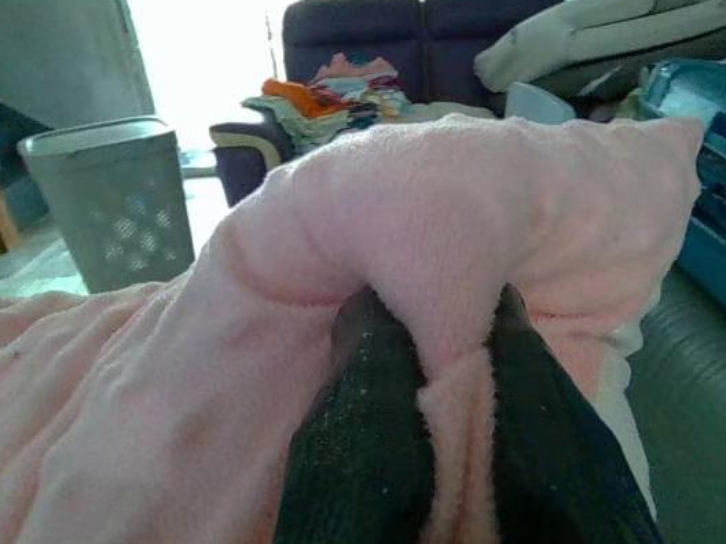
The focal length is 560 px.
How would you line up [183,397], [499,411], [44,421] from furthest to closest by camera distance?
1. [44,421]
2. [183,397]
3. [499,411]

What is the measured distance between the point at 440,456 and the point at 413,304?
20 mm

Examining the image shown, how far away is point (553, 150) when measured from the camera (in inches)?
4.45

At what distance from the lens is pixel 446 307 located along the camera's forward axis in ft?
0.23

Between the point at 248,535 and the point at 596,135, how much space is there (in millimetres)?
114

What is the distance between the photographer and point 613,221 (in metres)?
0.12

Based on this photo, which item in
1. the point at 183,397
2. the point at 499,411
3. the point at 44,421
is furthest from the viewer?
the point at 44,421

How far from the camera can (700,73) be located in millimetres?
857

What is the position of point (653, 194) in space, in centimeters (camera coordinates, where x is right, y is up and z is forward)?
(6.8, 1.8, 12.8)

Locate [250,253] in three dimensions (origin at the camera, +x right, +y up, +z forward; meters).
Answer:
(-0.021, 0.003, 0.104)

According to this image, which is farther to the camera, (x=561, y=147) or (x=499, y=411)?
(x=561, y=147)

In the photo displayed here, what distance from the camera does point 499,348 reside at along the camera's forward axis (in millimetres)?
66

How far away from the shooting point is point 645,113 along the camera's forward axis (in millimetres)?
992

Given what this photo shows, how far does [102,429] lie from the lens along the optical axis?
9.7 centimetres

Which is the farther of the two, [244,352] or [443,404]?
[244,352]

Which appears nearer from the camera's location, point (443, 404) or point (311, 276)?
point (443, 404)

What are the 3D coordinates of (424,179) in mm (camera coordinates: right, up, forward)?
(9, 13, 79)

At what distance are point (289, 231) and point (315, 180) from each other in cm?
1.0

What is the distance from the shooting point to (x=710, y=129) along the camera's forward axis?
0.80 meters

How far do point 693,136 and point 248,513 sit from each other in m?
0.15

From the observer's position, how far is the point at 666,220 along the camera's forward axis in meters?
0.13

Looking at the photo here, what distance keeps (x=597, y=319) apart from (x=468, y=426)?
73 mm
